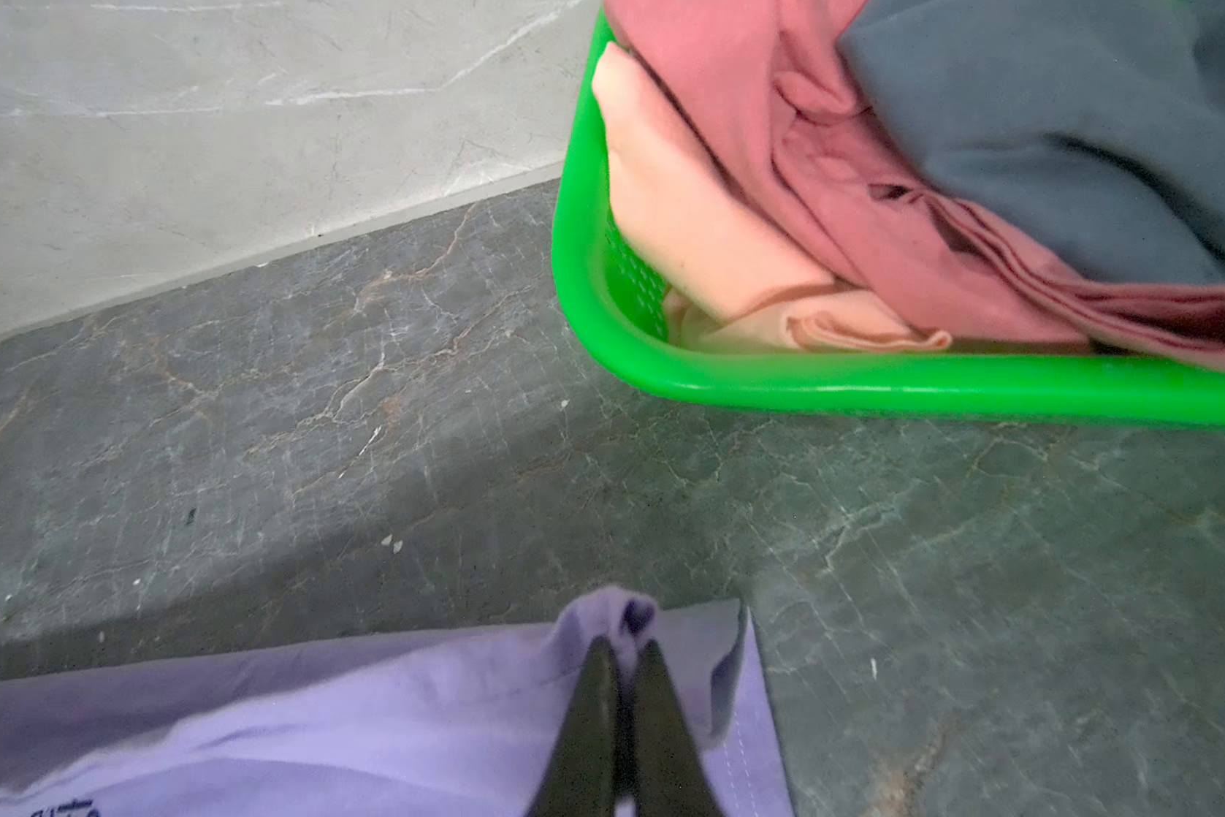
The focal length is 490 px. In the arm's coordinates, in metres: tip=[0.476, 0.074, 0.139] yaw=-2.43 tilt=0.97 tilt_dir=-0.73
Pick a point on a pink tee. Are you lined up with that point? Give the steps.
Pink tee: at (754, 91)
Where the gripper would land if it went straight down: (679, 658)
Offset right in the picture ≈ 0.044 m
Offset up in the picture ≈ 0.151 m
Picture right, in the arm's axes = (cos(yaw), sin(yaw)) = (cos(-2.43), sin(-2.43)) = (-0.757, -0.653)
Picture up, in the arm's axes = (-sin(yaw), cos(yaw)) = (0.653, -0.757)
Move = offset right × picture right + offset up × picture up = 0.044 × (-0.757, -0.653) + 0.151 × (0.653, -0.757) = (0.065, -0.143) m
New position = tip + move = (0.476, 0.074) + (0.065, -0.143) = (0.541, -0.069) m
Length of the move = √(0.065² + (-0.143)²) = 0.157 m
Lined up (within 0.02 m)? 0.157 ≥ 0.02, so no
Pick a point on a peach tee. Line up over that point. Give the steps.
Peach tee: at (677, 204)
Where the gripper would land if it went straight down: (679, 658)
Offset right in the picture ≈ 0.017 m
Offset up in the picture ≈ 0.139 m
Picture right, in the arm's axes = (cos(yaw), sin(yaw)) = (cos(-2.43), sin(-2.43)) = (-0.757, -0.653)
Picture up, in the arm's axes = (-sin(yaw), cos(yaw)) = (0.653, -0.757)
Move = offset right × picture right + offset up × picture up = 0.017 × (-0.757, -0.653) + 0.139 × (0.653, -0.757) = (0.078, -0.116) m
New position = tip + move = (0.476, 0.074) + (0.078, -0.116) = (0.554, -0.042) m
Length of the move = √(0.078² + (-0.116)²) = 0.140 m
Lined up before the move (within 0.02 m)? 0.140 ≥ 0.02, so no
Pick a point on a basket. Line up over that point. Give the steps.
Basket: at (944, 384)
Where the gripper would land if it went straight down: (679, 658)
Offset right in the picture ≈ 0.084 m
Offset up in the picture ≈ 0.061 m
Picture right, in the arm's axes = (cos(yaw), sin(yaw)) = (cos(-2.43), sin(-2.43)) = (-0.757, -0.653)
Picture up, in the arm's axes = (-sin(yaw), cos(yaw)) = (0.653, -0.757)
Move = offset right × picture right + offset up × picture up = 0.084 × (-0.757, -0.653) + 0.061 × (0.653, -0.757) = (-0.024, -0.101) m
New position = tip + move = (0.476, 0.074) + (-0.024, -0.101) = (0.452, -0.027) m
Length of the move = √((-0.024)² + (-0.101)²) = 0.104 m
Lined up before the move (within 0.02 m)? 0.104 ≥ 0.02, so no
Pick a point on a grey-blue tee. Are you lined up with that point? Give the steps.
Grey-blue tee: at (1093, 91)
Where the gripper would land if it went straight down: (679, 658)
Offset right in the picture ≈ 0.146 m
Offset up in the picture ≈ 0.143 m
Picture right, in the arm's axes = (cos(yaw), sin(yaw)) = (cos(-2.43), sin(-2.43)) = (-0.757, -0.653)
Picture up, in the arm's axes = (-sin(yaw), cos(yaw)) = (0.653, -0.757)
Move = offset right × picture right + offset up × picture up = 0.146 × (-0.757, -0.653) + 0.143 × (0.653, -0.757) = (-0.017, -0.204) m
New position = tip + move = (0.476, 0.074) + (-0.017, -0.204) = (0.459, -0.130) m
Length of the move = √((-0.017)² + (-0.204)²) = 0.205 m
Lined up (within 0.02 m)? 0.205 ≥ 0.02, so no
